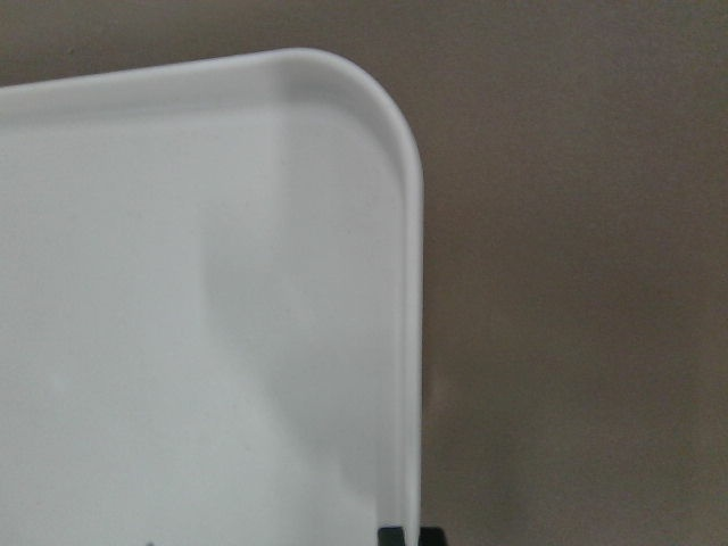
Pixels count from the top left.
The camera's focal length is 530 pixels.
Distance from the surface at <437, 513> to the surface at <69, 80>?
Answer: 21.9 cm
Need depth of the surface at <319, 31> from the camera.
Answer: 18.7 cm
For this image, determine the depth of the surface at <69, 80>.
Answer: 19.3 cm
